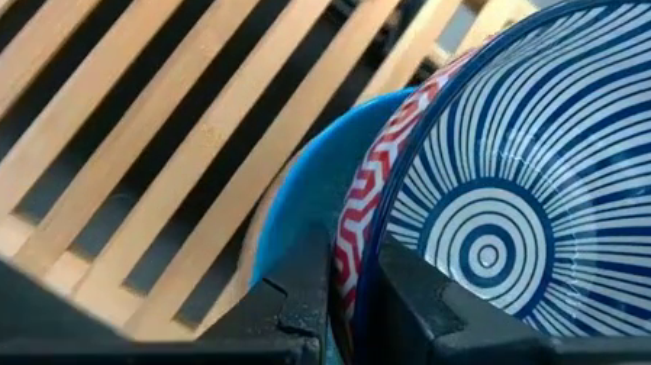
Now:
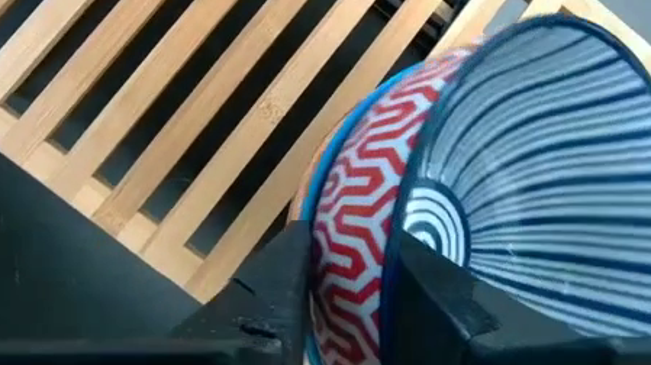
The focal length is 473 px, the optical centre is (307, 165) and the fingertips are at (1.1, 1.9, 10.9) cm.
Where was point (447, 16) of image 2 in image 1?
[396, 26]
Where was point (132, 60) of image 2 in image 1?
[56, 77]
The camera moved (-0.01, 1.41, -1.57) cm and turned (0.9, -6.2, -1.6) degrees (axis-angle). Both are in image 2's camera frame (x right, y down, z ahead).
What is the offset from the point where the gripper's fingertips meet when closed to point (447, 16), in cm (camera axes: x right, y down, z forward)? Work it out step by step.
Same point in image 1: (396, 26)
Lens distortion: small
With the camera's turn undone = (396, 26) rotated by (-0.9, 6.2, 1.6) degrees = (454, 34)
Parallax in y = 34 - 16 = 18 px
Pixels from centre = 34 - 165 = -131 px
Depth = (focal length × move down - pixels from centre × move ahead) / parallax = (473 × 1.41 - (-131) × (-1.57)) / 18 = (666.93 - 205.67) / 18 = 461.26 / 18 = 25.6 cm
Right of the camera = (x - centre x) × depth / focal length = (447 - 307) × 25.6 / 473 = 7.6 cm
Down from the camera = (y - centre y) × depth / focal length = (16 - 165) × 25.6 / 473 = -8.1 cm
Offset = (right, down, depth) - fingertips = (7.6, -8.1, 25.6) - (1.1, 1.9, 10.9) = (6.5, -10.0, 14.7) cm
Between the fingers? no
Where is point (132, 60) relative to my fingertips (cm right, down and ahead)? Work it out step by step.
Same point in image 1: (56, 77)
Lens distortion: small
With the camera's turn undone = (56, 77) rotated by (-0.9, 6.2, 1.6) degrees = (121, 83)
Parallax in y = 83 - 60 = 23 px
Pixels from centre = 83 - 165 = -82 px
Depth = (focal length × move down - pixels from centre × move ahead) / parallax = (473 × 1.41 - (-82) × (-1.57)) / 23 = (666.93 - 128.74) / 23 = 538.19 / 23 = 23.4 cm
Right of the camera = (x - centre x) × depth / focal length = (132 - 307) × 23.4 / 473 = -8.7 cm
Down from the camera = (y - centre y) × depth / focal length = (60 - 165) × 23.4 / 473 = -5.2 cm
Offset = (right, down, depth) - fingertips = (-8.7, -5.2, 23.4) - (1.1, 1.9, 10.9) = (-9.8, -7.1, 12.5) cm
Between the fingers? no
